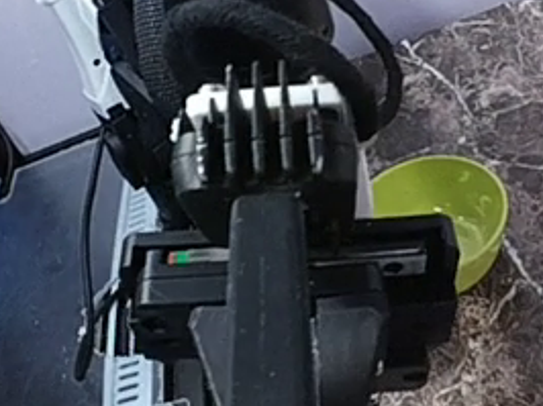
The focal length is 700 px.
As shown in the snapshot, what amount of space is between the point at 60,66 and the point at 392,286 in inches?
25.15

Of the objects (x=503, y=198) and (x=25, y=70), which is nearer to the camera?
(x=503, y=198)

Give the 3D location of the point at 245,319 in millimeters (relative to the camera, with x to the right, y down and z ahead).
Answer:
(-4, 18, 105)

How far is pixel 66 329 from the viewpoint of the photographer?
0.576 meters

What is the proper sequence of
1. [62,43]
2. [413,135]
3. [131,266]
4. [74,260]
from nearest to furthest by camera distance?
[131,266]
[413,135]
[74,260]
[62,43]

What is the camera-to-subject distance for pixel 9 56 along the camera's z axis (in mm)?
734

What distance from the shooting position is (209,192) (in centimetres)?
13.7

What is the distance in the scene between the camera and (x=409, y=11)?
29.55 inches

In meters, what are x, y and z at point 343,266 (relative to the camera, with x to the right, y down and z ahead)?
(0.020, 0.018, 0.193)

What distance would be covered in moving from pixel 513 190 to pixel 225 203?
42.1 cm

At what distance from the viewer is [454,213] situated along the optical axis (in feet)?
1.635

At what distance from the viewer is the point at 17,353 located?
1.881 ft

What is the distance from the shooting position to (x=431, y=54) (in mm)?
679

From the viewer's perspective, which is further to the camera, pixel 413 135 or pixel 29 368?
pixel 413 135

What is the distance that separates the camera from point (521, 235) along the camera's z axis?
482mm

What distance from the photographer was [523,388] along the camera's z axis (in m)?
0.400

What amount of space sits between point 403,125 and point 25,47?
420 millimetres

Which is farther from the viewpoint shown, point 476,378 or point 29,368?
point 29,368

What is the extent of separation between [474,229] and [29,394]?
0.368 m

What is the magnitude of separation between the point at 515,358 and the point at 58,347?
36.3cm

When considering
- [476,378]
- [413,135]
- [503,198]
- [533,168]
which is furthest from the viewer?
[413,135]

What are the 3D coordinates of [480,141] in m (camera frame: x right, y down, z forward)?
(0.175, -0.049, 0.566)
